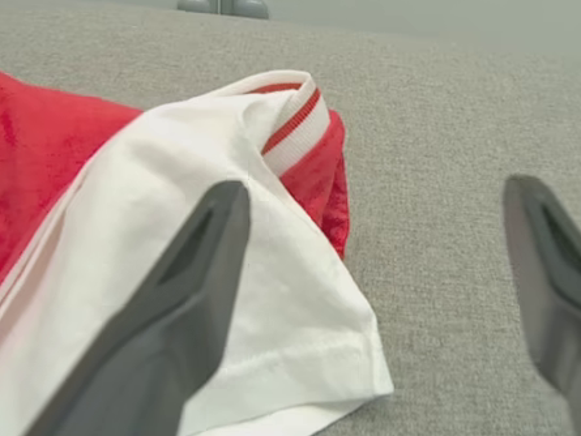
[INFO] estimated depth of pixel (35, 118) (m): 0.215
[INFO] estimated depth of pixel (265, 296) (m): 0.194
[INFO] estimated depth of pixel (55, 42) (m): 0.350
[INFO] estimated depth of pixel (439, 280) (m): 0.242
